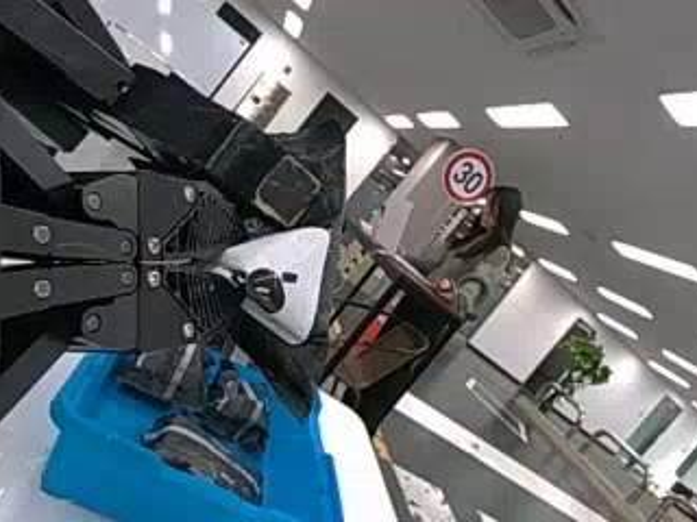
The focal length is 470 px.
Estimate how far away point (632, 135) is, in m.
3.319
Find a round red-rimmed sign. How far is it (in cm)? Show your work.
Position in the image: (469, 175)
Edge pixels: (468, 148), (468, 203)
Size in pixels = 203 - 148 = 55 px
Real size ≈ 43.3 cm
Depth = focal length · real size / size in pixels = 470 · 43.3 / 55 = 370.0 cm
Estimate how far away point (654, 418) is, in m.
6.186
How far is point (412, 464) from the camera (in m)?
2.915
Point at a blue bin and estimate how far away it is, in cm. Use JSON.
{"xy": [107, 473], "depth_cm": 31.1}
